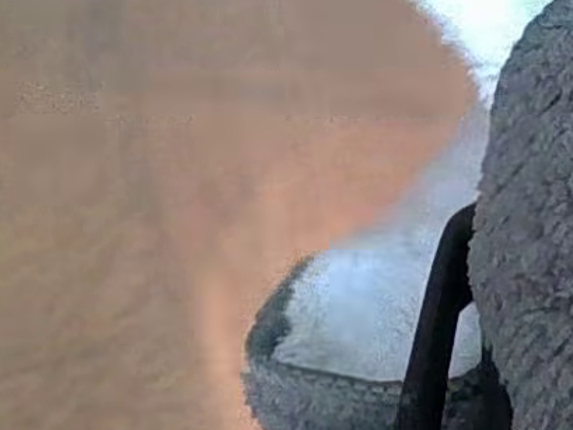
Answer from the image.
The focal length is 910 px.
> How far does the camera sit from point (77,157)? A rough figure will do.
Its depth is about 52 centimetres.
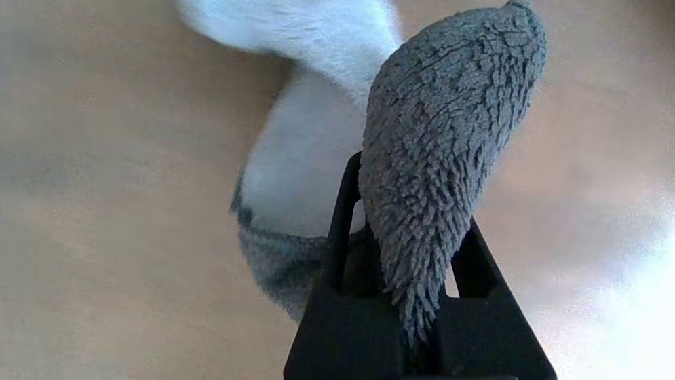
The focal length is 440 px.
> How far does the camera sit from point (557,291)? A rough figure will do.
Its depth is about 38 centimetres.
